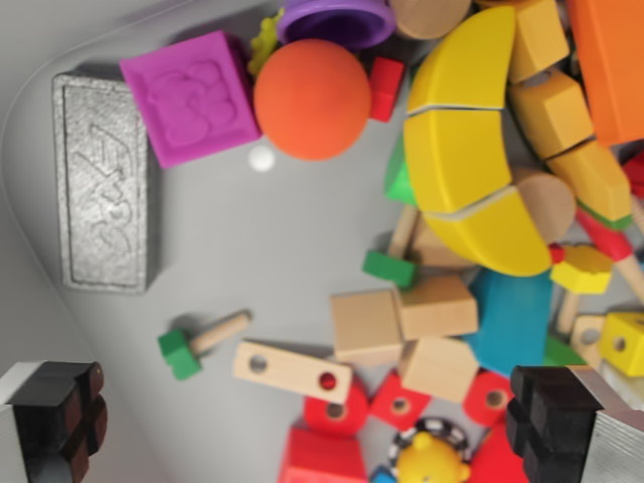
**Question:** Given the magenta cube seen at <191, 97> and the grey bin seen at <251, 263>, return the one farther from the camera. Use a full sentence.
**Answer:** Of the two, the magenta cube seen at <191, 97> and the grey bin seen at <251, 263>, the farther is the grey bin.

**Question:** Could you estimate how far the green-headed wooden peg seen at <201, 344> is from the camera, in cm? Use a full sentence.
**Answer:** The z-distance from the camera to the green-headed wooden peg seen at <201, 344> is 33.2 cm.

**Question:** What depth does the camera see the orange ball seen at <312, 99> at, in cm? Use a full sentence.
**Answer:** Along the camera's viewing axis, the orange ball seen at <312, 99> is 23.7 cm out.

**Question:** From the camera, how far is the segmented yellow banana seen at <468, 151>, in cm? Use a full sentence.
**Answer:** The camera is separated from the segmented yellow banana seen at <468, 151> by 24.7 cm.

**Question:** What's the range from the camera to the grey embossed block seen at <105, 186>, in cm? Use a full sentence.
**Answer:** The grey embossed block seen at <105, 186> lies at roughly 28.5 cm from the camera.

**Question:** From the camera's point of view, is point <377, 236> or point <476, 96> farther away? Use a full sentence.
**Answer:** Measured from the camera, the farther of point <476, 96> and point <377, 236> is point <377, 236>.

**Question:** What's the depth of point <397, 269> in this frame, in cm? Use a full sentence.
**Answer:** Point <397, 269> has a depth from the camera of 30.7 cm.

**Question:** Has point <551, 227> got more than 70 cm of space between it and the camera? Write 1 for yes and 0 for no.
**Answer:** 0

